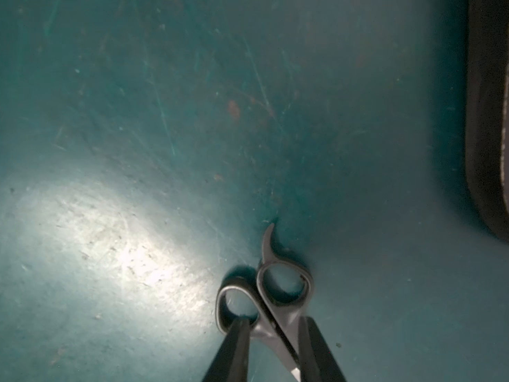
- Operator check: the small scissors located at x=282, y=318 left or right of TCP?
[1] left [2] right
- 2
- How much distance separates the camera from the small scissors located at x=282, y=318?
[1] 0.42 m [2] 0.12 m [3] 0.23 m
- 2
